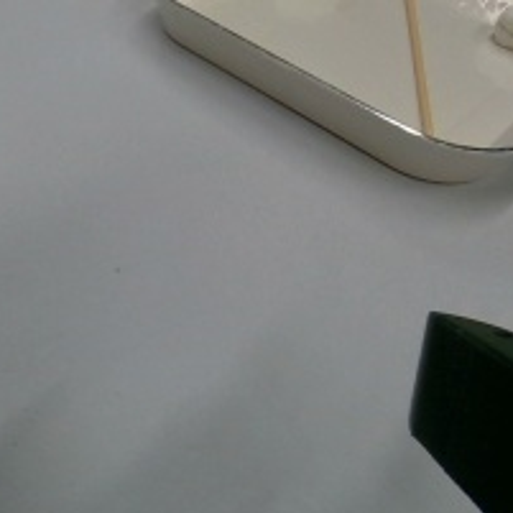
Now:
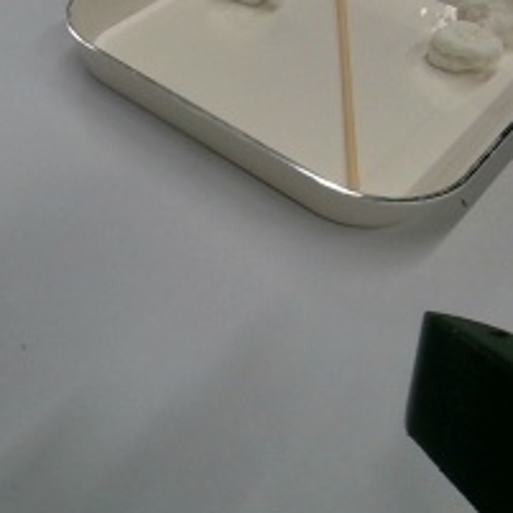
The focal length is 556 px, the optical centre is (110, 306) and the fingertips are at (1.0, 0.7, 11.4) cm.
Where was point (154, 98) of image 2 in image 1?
[238, 54]
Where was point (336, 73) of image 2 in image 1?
[406, 45]
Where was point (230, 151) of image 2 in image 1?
[310, 105]
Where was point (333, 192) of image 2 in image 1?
[414, 139]
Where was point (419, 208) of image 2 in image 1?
[499, 162]
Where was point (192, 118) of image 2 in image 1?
[276, 72]
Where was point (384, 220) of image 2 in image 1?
[462, 176]
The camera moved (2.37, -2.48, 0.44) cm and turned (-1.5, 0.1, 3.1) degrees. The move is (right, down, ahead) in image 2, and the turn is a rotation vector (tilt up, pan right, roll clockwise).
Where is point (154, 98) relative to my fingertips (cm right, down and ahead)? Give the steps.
In image 1: (238, 54)
Lens distortion: small
With the camera's turn undone = (238, 54) rotated by (1.5, -0.1, -3.1) degrees = (224, 30)
Shift in x = 224 - 154 = 70 px
Pixels from centre = 224 - 110 = 114 px
Depth = (focal length * move right - pixels from centre * move ahead) / shift = (556 * 2.37 - 114 * 0.44) / 70 = (1317.72 - 50.16) / 70 = 1267.56 / 70 = 18.1 cm
Right of the camera = (x - centre x) * depth / focal length = (154 - 110) * 18.1 / 556 = 1.4 cm
Down from the camera = (y - centre y) * depth / focal length = (98 - 306) * 18.1 / 556 = -6.8 cm
Offset = (right, down, depth) - fingertips = (1.4, -6.8, 18.1) - (1.0, 0.7, 11.4) = (0.4, -7.5, 6.7) cm
If I closed now, would that point be between the fingertips? no
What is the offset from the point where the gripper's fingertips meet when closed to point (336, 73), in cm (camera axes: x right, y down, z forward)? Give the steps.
In image 1: (406, 45)
Lens distortion: small
With the camera's turn undone = (406, 45) rotated by (1.5, -0.1, -3.1) degrees = (394, 11)
Shift in y = 11 - 73 = -62 px
Pixels from centre = 11 - 306 = -295 px
Depth = (focal length * move down - pixels from centre * move ahead) / shift = (556 * (-2.48) - (-295) * 0.44) / (-62) = (-1378.88 - (-129.8)) / (-62) = -1249.08 / (-62) = 20.1 cm
Right of the camera = (x - centre x) * depth / focal length = (336 - 110) * 20.1 / 556 = 8.2 cm
Down from the camera = (y - centre y) * depth / focal length = (73 - 306) * 20.1 / 556 = -8.4 cm
Offset = (right, down, depth) - fingertips = (8.2, -8.4, 20.1) - (1.0, 0.7, 11.4) = (7.2, -9.1, 8.7) cm
If I closed now, would that point be between the fingertips? no
